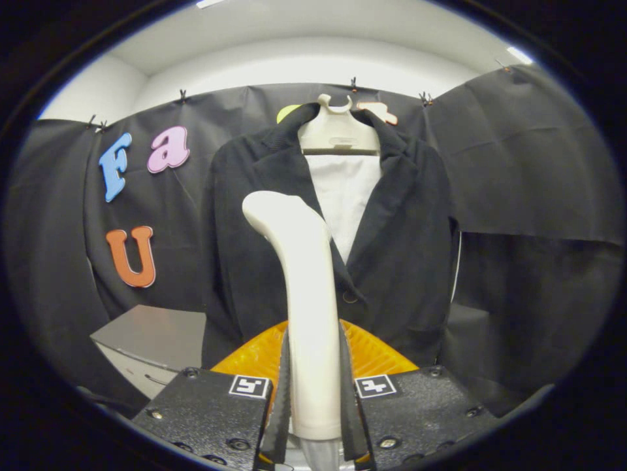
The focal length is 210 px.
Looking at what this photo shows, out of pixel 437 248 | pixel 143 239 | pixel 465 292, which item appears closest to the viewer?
pixel 437 248

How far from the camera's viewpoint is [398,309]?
26.7cm

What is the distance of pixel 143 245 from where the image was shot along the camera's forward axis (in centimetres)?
62.6

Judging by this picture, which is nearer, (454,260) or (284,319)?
(284,319)

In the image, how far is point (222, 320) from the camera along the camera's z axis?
0.316 meters

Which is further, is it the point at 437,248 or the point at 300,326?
the point at 437,248

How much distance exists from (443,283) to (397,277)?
91 mm

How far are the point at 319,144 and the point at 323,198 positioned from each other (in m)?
0.107

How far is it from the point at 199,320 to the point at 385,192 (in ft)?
1.918

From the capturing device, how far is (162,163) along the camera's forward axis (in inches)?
23.72

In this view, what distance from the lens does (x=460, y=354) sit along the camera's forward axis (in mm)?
644

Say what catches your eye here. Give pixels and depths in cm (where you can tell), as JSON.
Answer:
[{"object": "garment steamer", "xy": [304, 288], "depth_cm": 11.5}, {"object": "cream plastic hanger", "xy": [339, 134]}, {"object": "dark button", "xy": [349, 297], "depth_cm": 25.9}, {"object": "grey flat-topped cabinet", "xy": [155, 337], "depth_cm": 35.0}, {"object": "white panel", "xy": [348, 196], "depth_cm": 28.1}]

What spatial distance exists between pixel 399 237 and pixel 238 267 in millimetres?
224

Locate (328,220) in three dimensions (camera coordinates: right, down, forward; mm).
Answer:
(19, -22, 274)

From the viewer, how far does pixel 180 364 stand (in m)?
0.279

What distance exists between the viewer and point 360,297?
25.6cm

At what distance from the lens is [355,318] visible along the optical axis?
0.853 feet

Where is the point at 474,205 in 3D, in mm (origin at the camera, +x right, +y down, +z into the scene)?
(594, -129, 600)
